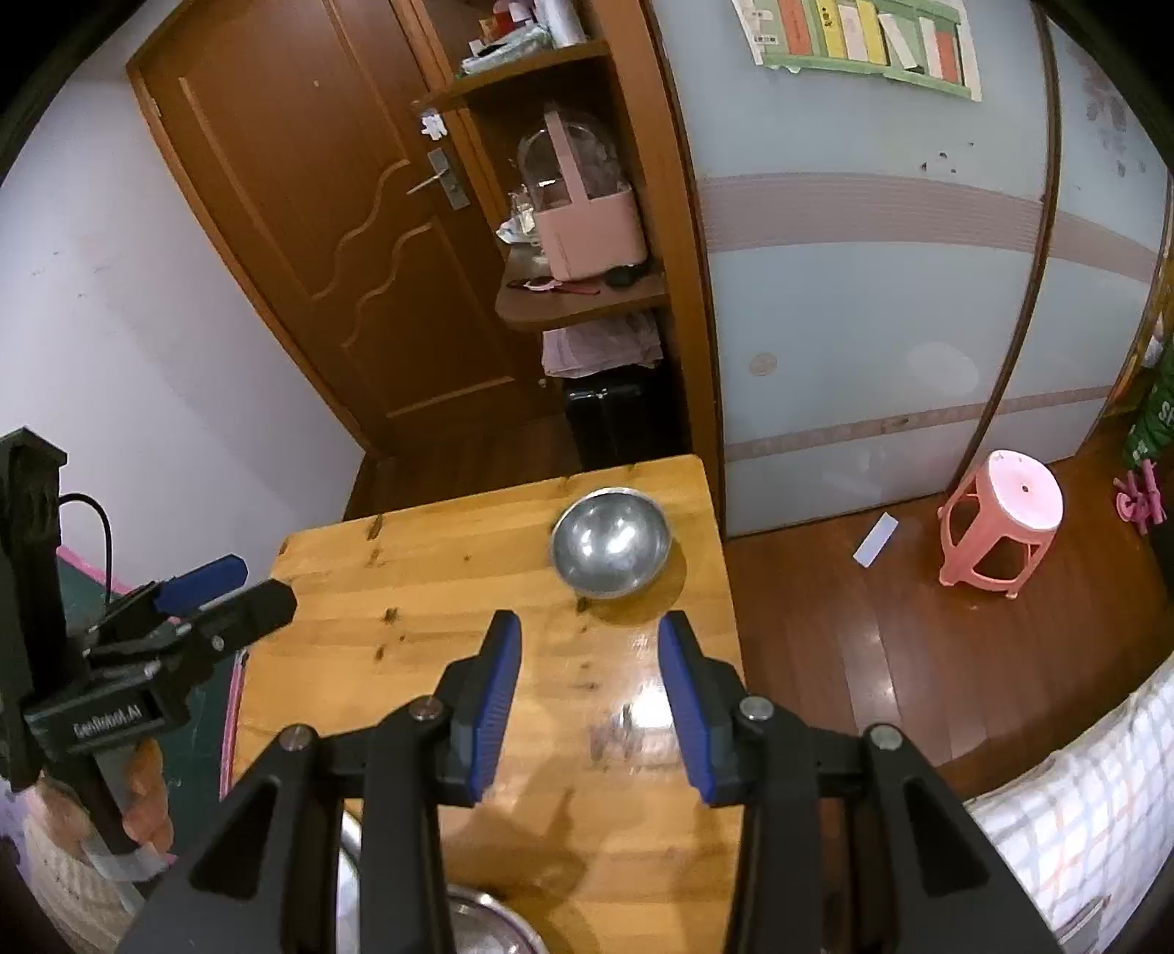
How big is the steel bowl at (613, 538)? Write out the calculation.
True size ≈ 10.9 cm
Opposite edges: (558, 573), (662, 513)
Size in the image = sqrt((662 - 558)^2 + (573 - 513)^2) = 120 px
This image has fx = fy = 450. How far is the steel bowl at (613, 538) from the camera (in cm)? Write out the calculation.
Depth = focal length * true size / size in the image = 450 * 10.9 / 120 = 40.9 cm
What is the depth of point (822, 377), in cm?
73.3
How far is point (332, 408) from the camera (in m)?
1.512
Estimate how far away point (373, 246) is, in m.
1.052
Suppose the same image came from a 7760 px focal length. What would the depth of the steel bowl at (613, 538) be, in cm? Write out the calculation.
Depth = focal length * true size / size in the image = 7760 * 10.9 / 120 = 704.9 cm
